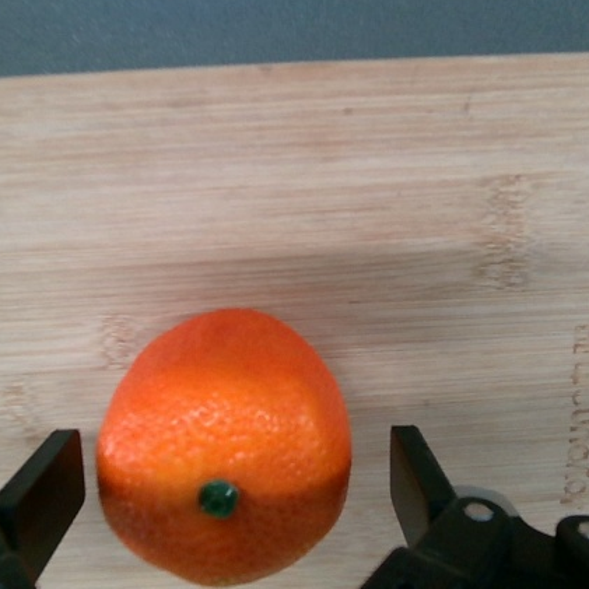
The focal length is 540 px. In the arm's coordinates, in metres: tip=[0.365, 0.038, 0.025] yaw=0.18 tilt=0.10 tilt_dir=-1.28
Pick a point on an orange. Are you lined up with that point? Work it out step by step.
Orange: pixel (224, 446)
Going straight down, the gripper lands at: (238, 464)
Error right in the image ≈ 0.000 m
Error up in the image ≈ 0.027 m
Image right, in the arm's axes = (cos(yaw), sin(yaw)) = (cos(0.18), sin(0.18)) = (0.984, 0.179)
Image up, in the arm's axes = (-sin(yaw), cos(yaw)) = (-0.179, 0.984)
Move = error right × image right + error up × image up = 0.000 × (0.984, 0.179) + 0.027 × (-0.179, 0.984) = (-0.005, 0.027) m
New position = tip + move = (0.365, 0.038) + (-0.005, 0.027) = (0.360, 0.065) m
Distance to move = √((-0.005)² + 0.027²) = 0.027 m
Lined up (within 0.02 m)? 0.027 ≥ 0.02, so no
